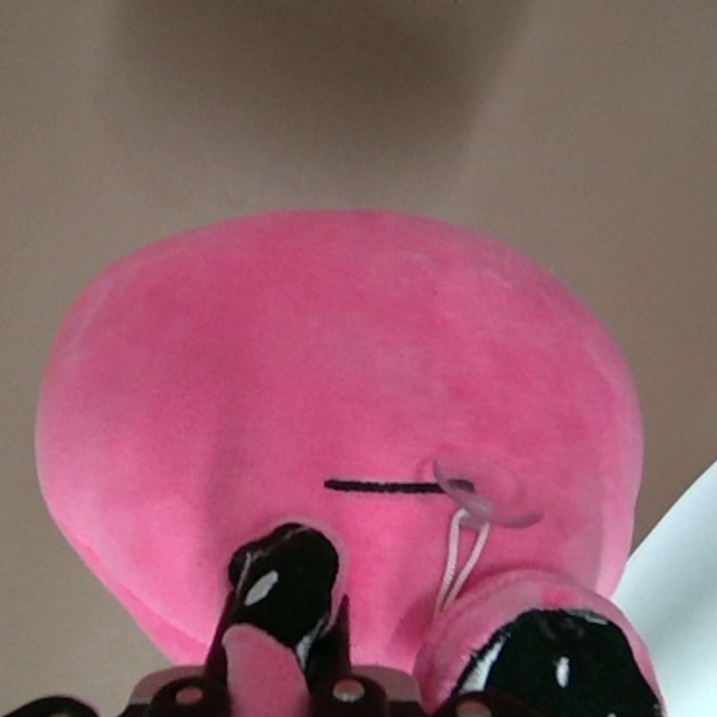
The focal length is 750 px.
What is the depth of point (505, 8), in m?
0.414
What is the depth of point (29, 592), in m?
0.657
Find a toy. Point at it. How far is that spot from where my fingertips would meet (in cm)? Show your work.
Where the fingertips would meet: at (287, 633), depth ≈ 16.4 cm
Toy: at (307, 407), depth ≈ 19.8 cm
Ahead = object depth − fingertip depth = 19.8 − 16.4 = 3.4 cm
Right of the fingertips ≈ 0.3 cm
Down from the fingertips ≈ -4.8 cm
Distance = √(ahead² + right² + down²) = √(3.4² + 0.3² + (-4.8)²) = 5.9 cm
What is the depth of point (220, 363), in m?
0.205
